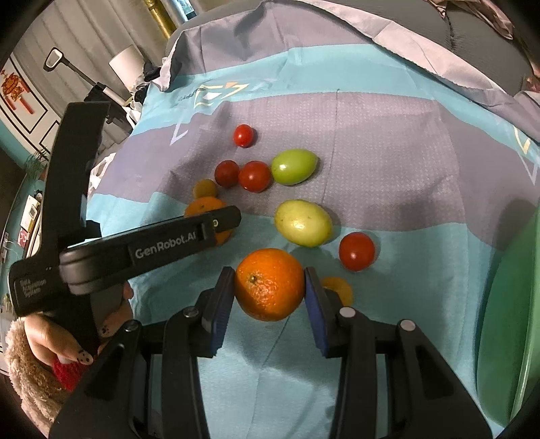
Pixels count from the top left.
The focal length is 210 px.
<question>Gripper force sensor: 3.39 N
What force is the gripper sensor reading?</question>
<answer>The gripper force sensor reads 3.39 N.</answer>
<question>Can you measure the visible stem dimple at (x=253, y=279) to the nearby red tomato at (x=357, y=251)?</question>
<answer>roughly 2.9 inches</answer>
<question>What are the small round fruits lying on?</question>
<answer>A grey and light blue cloth</answer>
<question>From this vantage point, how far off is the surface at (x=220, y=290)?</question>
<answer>roughly 3.6 inches</answer>
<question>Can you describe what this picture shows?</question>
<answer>A hand-held black gripper reaches toward small round red, orange, yellow and green items, some looking like tomatoes, scattered on a grey and light blue cloth.</answer>
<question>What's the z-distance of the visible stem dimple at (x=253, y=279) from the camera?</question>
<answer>roughly 4.0 inches</answer>
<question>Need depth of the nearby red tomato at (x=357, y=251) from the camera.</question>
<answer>roughly 5.2 inches</answer>
